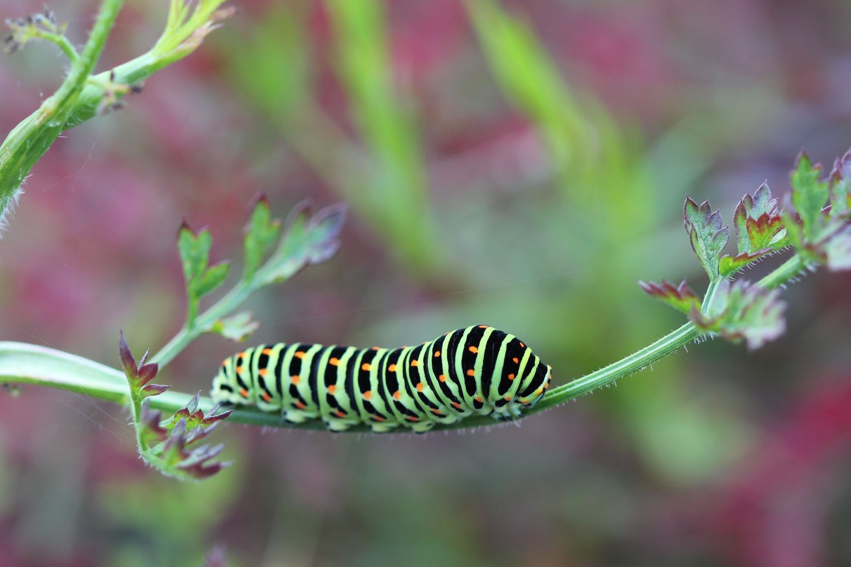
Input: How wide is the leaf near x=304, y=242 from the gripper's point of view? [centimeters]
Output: 0.7 centimeters
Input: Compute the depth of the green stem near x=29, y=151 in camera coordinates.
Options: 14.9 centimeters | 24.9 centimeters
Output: 14.9 centimeters
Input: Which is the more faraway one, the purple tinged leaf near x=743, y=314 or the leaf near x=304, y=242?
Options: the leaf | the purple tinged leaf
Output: the leaf
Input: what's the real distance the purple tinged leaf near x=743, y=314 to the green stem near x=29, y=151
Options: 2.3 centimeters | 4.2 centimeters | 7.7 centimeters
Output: 7.7 centimeters
